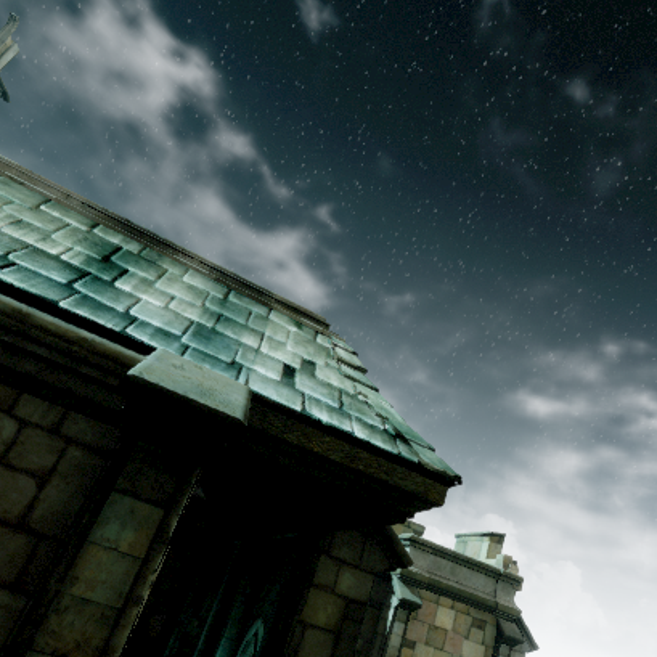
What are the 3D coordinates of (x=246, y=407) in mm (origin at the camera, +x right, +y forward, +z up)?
(-527, 3384, -528)

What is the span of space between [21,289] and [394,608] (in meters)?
13.7

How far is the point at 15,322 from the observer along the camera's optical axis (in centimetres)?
323

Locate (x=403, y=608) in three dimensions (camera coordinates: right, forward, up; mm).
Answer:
(2156, 13778, -8040)

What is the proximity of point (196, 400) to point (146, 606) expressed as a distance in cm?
1274

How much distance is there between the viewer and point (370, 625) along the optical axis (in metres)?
14.5

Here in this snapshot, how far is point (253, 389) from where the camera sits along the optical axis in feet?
12.8

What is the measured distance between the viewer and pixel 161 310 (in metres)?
4.42

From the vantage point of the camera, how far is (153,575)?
2977mm

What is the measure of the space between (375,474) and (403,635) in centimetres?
1228

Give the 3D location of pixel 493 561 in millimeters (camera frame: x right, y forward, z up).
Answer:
(5682, 16412, -8018)

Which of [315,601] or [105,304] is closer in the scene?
[105,304]

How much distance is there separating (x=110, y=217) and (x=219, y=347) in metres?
2.12

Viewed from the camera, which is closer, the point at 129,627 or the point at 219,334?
the point at 129,627

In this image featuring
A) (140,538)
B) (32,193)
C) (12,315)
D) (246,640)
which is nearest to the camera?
(140,538)

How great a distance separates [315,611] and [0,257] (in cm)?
430

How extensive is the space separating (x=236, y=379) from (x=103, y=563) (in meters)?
1.49

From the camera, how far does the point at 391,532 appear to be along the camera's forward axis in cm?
573

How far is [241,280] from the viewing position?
18.6 ft

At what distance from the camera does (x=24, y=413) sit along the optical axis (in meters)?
3.27

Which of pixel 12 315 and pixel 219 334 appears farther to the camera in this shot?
pixel 219 334

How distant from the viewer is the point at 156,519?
3.10m

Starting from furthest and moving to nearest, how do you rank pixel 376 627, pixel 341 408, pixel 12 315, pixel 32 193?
1. pixel 376 627
2. pixel 32 193
3. pixel 341 408
4. pixel 12 315
